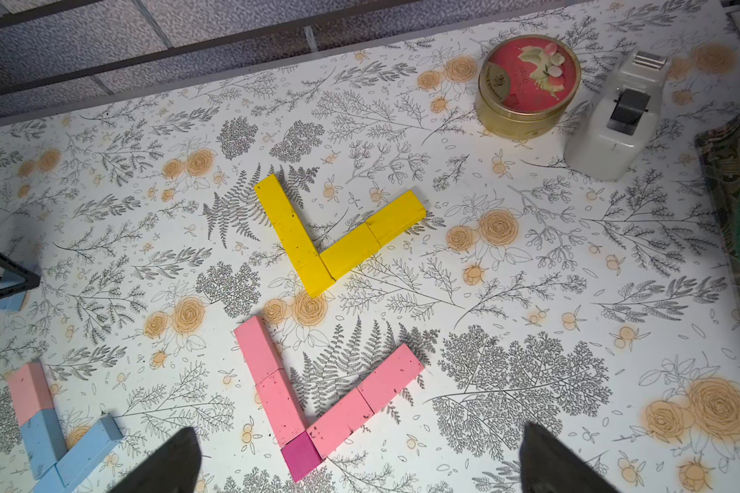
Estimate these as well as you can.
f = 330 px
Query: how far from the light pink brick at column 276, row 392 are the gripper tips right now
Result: 25.1 centimeters
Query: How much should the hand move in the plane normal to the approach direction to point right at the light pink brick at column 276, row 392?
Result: left 8.1 centimeters, then down 16.6 centimeters
